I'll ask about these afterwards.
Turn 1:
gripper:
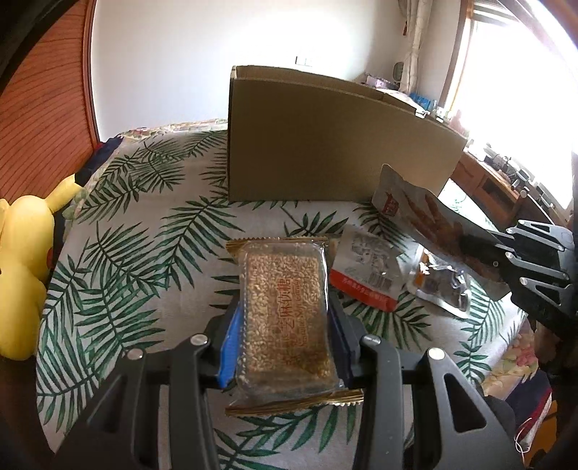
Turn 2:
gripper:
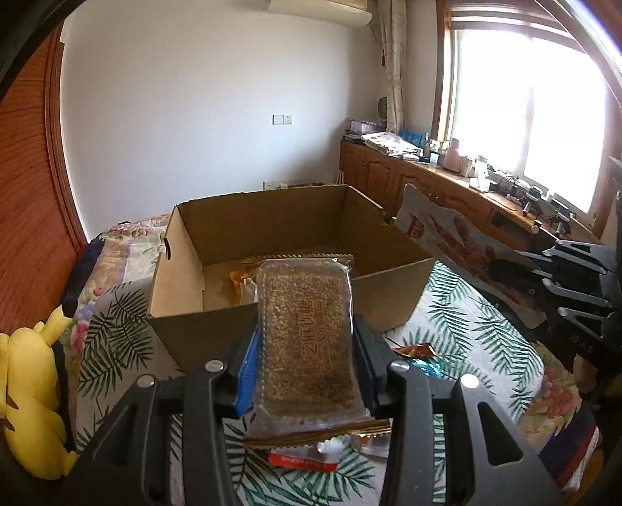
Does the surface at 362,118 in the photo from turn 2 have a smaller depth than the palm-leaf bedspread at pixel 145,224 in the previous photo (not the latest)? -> no
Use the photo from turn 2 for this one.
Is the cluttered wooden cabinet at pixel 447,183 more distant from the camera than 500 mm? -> yes
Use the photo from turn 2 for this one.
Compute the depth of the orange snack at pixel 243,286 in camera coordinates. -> approximately 345 mm
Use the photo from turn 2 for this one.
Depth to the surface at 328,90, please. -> approximately 1731 mm
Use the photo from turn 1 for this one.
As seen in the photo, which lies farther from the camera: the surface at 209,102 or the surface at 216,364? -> the surface at 209,102
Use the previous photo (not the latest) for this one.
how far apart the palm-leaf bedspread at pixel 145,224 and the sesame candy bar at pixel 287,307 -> approximately 160 mm
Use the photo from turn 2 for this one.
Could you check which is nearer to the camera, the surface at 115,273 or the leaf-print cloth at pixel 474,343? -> the leaf-print cloth at pixel 474,343
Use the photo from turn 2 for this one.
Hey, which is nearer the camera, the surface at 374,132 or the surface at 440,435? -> the surface at 440,435
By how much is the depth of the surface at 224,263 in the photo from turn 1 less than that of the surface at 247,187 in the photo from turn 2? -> 1825 mm
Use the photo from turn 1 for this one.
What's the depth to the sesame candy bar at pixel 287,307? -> approximately 106 mm
